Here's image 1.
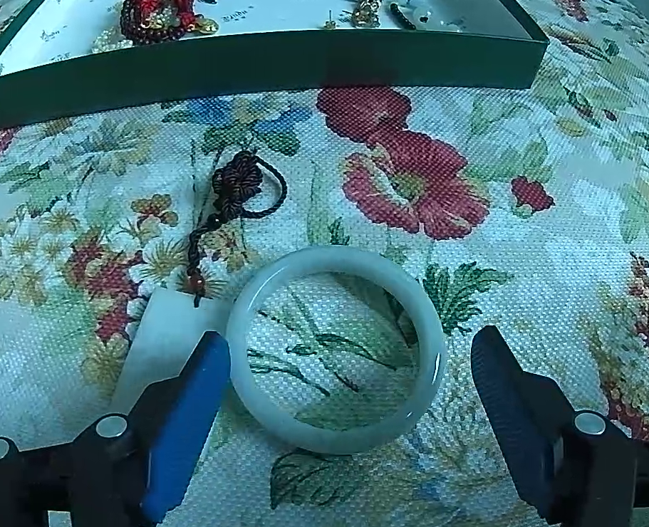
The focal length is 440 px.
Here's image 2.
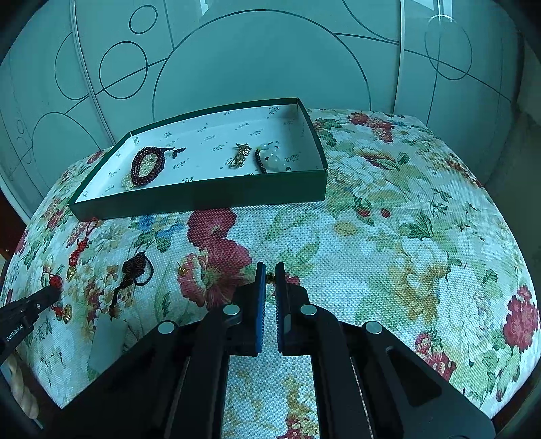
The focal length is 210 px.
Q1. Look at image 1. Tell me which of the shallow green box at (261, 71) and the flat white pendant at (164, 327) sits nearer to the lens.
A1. The flat white pendant.

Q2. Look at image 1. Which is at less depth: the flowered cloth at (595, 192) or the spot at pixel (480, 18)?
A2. The flowered cloth at (595, 192).

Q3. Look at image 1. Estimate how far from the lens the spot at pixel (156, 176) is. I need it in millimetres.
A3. I'd say 182 mm.

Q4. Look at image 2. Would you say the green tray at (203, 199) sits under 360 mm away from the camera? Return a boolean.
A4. true

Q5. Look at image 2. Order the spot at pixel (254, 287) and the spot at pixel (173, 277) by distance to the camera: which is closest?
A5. The spot at pixel (254, 287), by the look of it.

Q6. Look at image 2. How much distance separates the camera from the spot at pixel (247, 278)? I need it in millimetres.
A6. Approximately 145 mm.

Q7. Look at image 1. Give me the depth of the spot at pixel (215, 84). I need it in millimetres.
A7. Around 204 mm.

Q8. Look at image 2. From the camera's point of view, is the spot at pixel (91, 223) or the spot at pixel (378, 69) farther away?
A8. It's the spot at pixel (378, 69).

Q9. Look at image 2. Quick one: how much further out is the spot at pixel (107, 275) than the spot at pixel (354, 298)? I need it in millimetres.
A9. Around 26 mm deeper.

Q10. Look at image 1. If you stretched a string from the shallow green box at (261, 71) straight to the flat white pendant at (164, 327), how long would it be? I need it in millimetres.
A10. They're about 133 mm apart.

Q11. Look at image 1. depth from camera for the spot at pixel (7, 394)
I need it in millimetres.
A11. About 128 mm.

